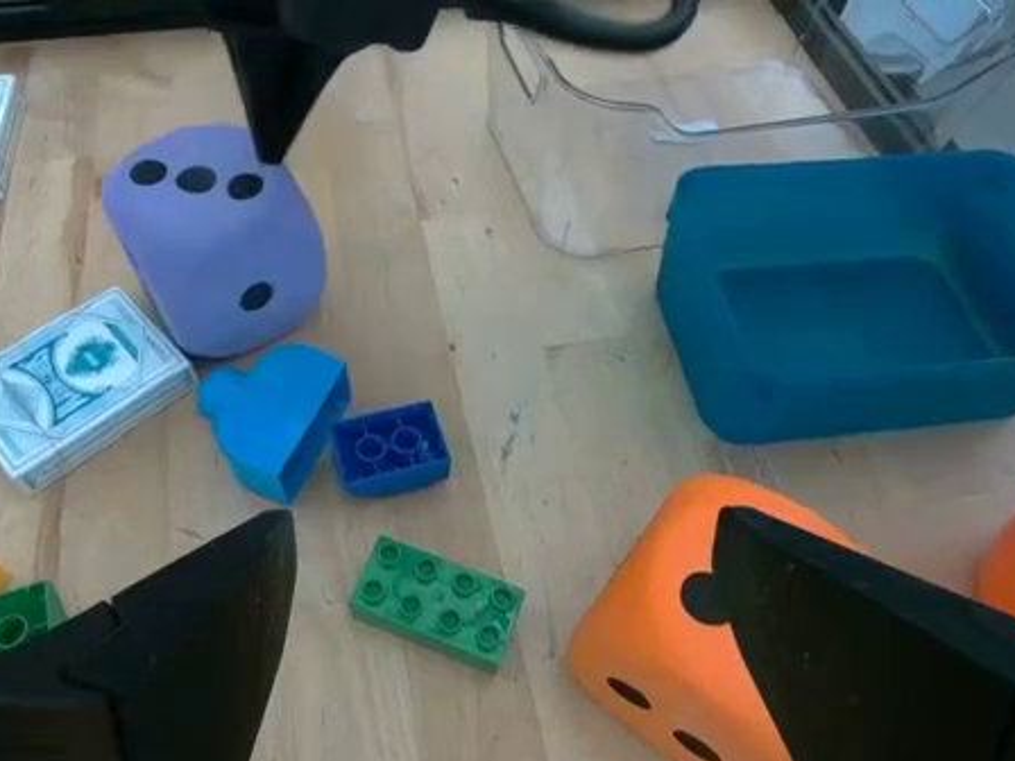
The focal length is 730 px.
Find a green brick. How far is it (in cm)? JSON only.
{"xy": [424, 599], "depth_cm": 28.7}
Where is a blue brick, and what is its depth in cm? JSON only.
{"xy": [390, 445], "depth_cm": 31.9}
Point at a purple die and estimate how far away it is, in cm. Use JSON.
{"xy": [209, 214], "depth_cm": 31.1}
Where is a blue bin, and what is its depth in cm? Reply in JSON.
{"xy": [893, 295], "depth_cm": 39.9}
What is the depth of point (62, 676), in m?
0.06
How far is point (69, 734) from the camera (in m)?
0.05
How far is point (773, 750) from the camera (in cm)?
21.4
